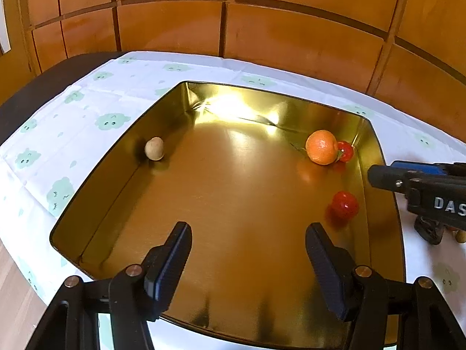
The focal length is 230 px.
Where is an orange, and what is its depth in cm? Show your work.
Position in the image: (322, 144)
Edge pixels: (316, 131), (327, 164)
Apparent size = sqrt((327 - 316)^2 + (164 - 131)^2) = 35 px
Actual size: about 4.1 cm
Distance = focal length * actual size / apparent size = 230 * 4.1 / 35 = 26.9 cm
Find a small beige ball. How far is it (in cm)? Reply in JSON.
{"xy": [154, 147], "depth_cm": 24.3}
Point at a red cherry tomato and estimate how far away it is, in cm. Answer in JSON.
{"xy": [344, 204], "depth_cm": 20.9}
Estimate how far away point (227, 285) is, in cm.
17.0
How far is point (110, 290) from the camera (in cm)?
6.1
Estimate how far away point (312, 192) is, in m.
0.248
